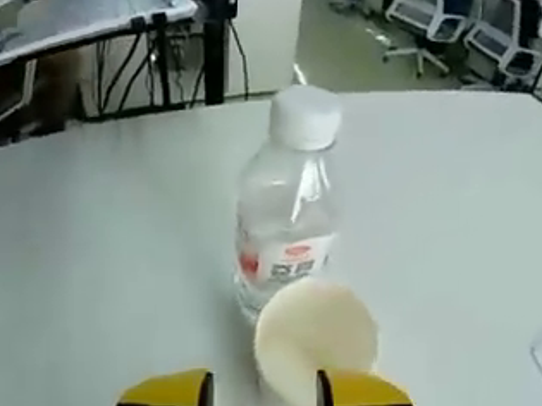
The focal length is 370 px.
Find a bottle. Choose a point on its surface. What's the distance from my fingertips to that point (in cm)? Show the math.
Where the fingertips would meet: at (285, 359), depth ≈ 12.8 cm
Bottle: at (284, 193), depth ≈ 17.3 cm
Forward = object depth - fingertip depth = 17.3 - 12.8 = 4.5 cm
Right of the fingertips ≈ 0.3 cm
Down from the fingertips ≈ -6.4 cm
Straight-line distance = √(forward² + right² + down²) = √(4.5² + 0.3² + (-6.4)²) = 7.8 cm
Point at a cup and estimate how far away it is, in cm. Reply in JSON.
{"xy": [315, 327], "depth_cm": 19.8}
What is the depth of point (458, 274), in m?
0.303
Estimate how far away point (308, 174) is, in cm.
16.9
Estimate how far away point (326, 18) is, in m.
3.516
